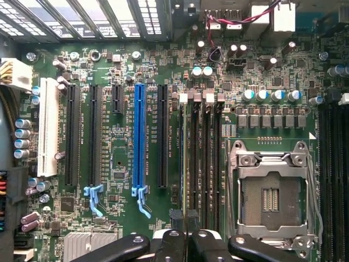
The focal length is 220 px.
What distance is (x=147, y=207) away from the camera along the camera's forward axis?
19.4 centimetres

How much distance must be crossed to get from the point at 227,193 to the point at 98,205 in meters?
0.117

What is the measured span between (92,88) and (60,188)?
0.316ft

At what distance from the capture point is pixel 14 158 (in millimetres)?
200

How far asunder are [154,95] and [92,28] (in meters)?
0.077

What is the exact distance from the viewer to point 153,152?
196 mm

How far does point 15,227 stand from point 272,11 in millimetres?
278

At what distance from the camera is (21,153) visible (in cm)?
19.1

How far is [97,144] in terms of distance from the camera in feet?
0.636

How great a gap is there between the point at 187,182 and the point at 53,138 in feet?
0.420

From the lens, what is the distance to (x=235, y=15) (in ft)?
0.599

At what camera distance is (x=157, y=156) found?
0.196 m

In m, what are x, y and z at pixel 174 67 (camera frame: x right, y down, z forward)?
(0.000, -0.061, 0.199)

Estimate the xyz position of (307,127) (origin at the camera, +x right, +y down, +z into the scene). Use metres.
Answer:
(0.121, -0.005, 0.193)

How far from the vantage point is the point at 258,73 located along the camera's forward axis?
0.197 meters

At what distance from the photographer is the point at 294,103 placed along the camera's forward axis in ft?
0.638

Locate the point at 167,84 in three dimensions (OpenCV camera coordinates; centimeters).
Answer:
(-0.6, -4.3, 19.0)

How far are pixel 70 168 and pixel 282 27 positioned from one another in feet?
0.695
